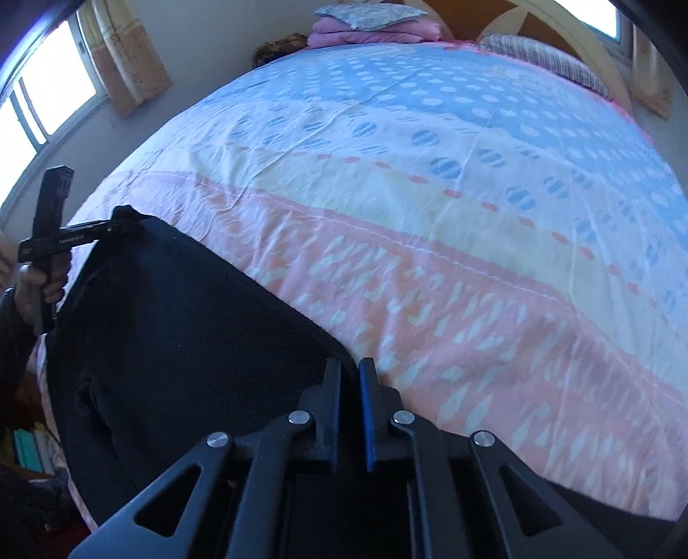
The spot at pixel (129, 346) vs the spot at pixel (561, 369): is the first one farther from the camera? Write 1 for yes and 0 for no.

1

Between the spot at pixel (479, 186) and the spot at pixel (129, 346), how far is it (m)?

0.331 metres

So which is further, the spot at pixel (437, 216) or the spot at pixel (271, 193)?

the spot at pixel (271, 193)

